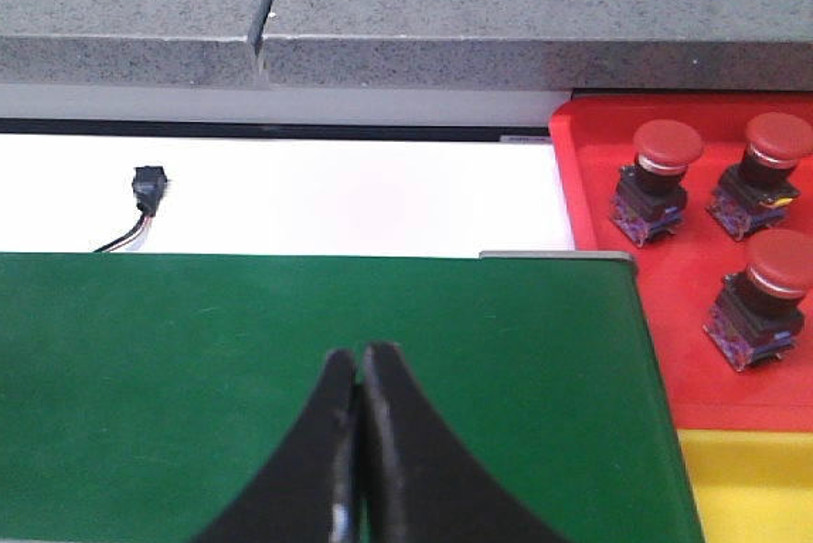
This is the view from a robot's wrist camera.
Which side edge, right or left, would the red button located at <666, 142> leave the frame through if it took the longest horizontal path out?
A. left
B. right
A. left
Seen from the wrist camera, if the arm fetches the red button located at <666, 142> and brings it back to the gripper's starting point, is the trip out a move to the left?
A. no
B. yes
A. no
